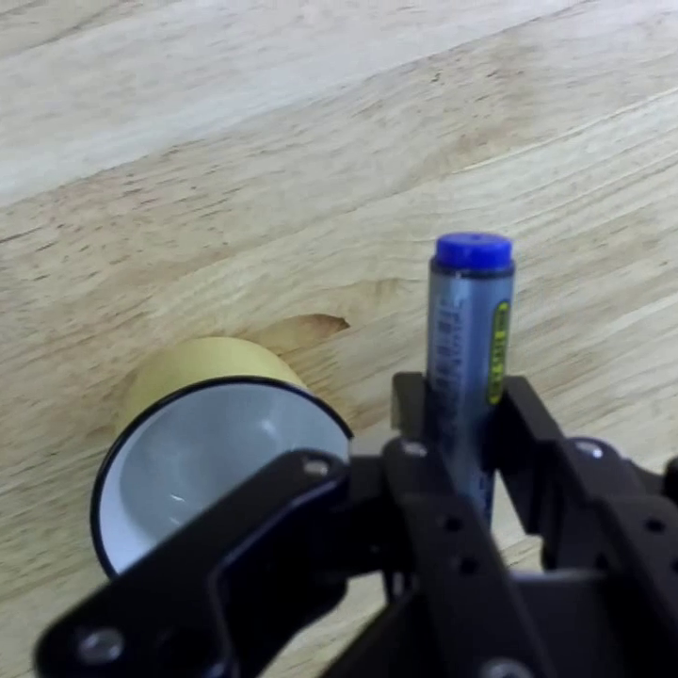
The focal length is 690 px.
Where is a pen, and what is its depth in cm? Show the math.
Pixel: (466, 319)
Edge pixels: (426, 375), (502, 382)
Apparent span = sqrt((502 - 426)**2 + (382 - 375)**2) = 76 px
True span ~ 1.7 cm
Distance from the camera = focal length * true span / apparent span = 690 * 1.7 / 76 = 15.4 cm
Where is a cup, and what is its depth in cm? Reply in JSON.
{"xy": [223, 424], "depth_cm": 31.4}
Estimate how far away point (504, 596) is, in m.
0.082
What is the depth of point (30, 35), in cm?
26.6
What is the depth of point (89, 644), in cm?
8.2
